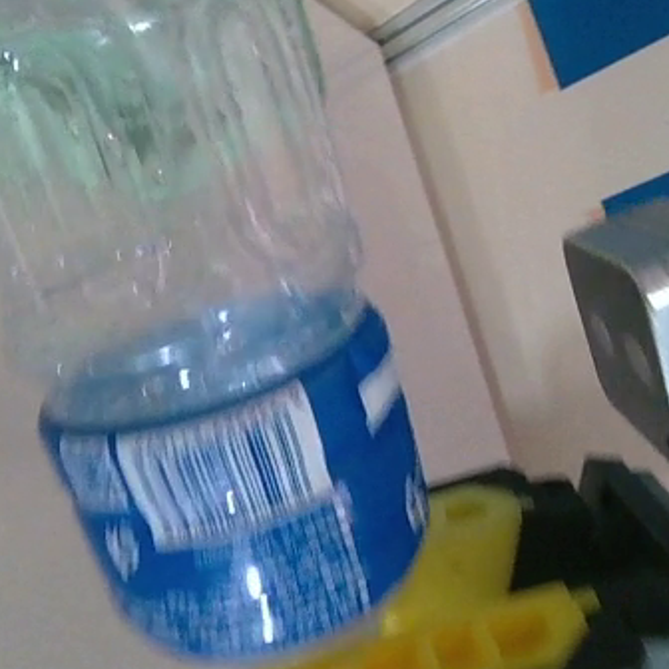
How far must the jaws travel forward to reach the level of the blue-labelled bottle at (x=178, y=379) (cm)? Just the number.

3.5

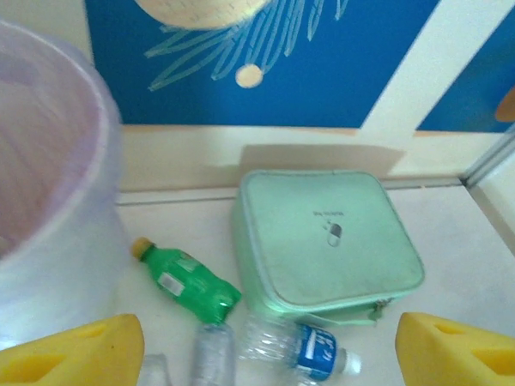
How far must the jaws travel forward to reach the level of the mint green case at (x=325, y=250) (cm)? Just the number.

33.2

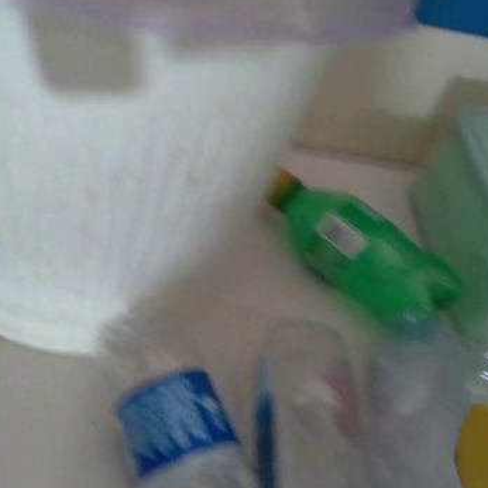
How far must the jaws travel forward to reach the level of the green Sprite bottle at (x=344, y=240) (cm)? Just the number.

27.7

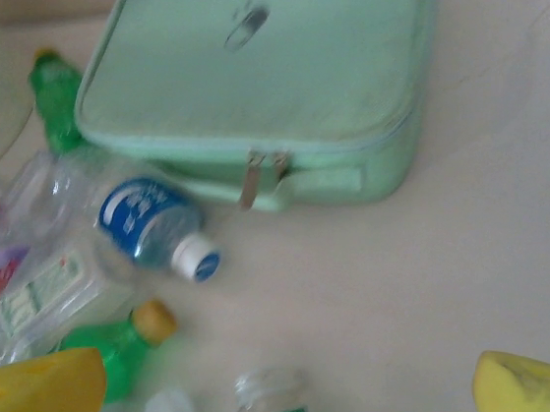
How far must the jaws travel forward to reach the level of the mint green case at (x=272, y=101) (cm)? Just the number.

18.7

